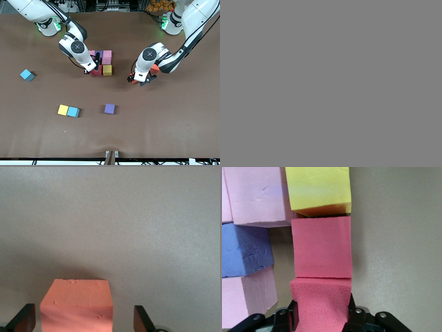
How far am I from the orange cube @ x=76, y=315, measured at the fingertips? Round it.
3 cm
